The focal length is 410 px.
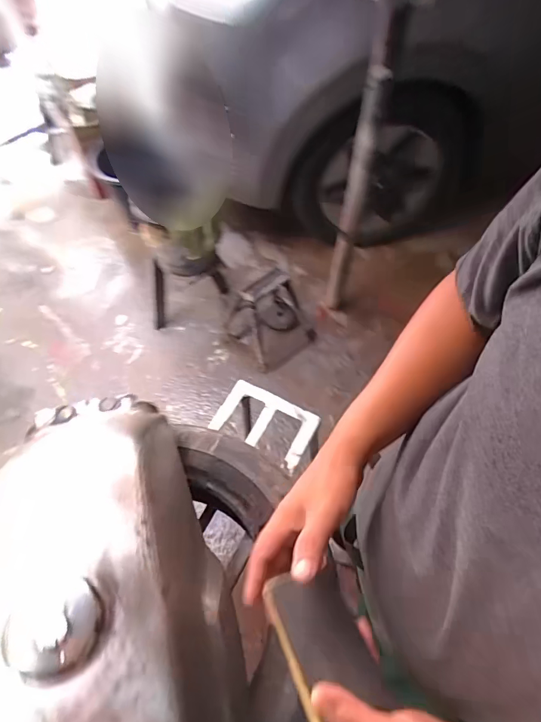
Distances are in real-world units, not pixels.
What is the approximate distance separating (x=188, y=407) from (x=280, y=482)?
94.5cm

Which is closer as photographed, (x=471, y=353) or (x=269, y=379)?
(x=471, y=353)

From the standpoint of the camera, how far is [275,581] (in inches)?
13.73

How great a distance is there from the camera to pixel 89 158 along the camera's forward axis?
1.201 meters

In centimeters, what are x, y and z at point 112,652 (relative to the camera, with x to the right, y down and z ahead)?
(-13.3, 24.6, 34.9)

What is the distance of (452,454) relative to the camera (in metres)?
0.294

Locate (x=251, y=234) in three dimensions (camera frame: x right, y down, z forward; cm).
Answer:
(-8.5, -56.9, 185.8)

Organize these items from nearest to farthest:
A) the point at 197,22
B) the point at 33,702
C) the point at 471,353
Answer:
the point at 33,702
the point at 471,353
the point at 197,22

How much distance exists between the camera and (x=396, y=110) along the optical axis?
3.450 feet

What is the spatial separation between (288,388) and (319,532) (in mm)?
1288

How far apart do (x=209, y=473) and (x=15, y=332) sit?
1.402m

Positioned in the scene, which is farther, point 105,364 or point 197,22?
point 105,364

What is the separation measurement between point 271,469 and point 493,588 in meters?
0.421

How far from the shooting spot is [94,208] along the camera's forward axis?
2.067m

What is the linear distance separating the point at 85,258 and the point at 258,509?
1.882 meters

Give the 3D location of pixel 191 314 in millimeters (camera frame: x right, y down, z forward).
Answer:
(-342, -201, 1786)

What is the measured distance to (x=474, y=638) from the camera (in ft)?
0.917

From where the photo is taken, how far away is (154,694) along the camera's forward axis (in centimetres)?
35.0

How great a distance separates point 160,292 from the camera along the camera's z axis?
66.87 inches

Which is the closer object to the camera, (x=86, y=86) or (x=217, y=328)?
(x=86, y=86)

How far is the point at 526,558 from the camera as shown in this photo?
236mm

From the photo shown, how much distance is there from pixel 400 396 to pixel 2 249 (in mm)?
2006

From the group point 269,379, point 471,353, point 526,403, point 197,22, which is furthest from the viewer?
point 269,379
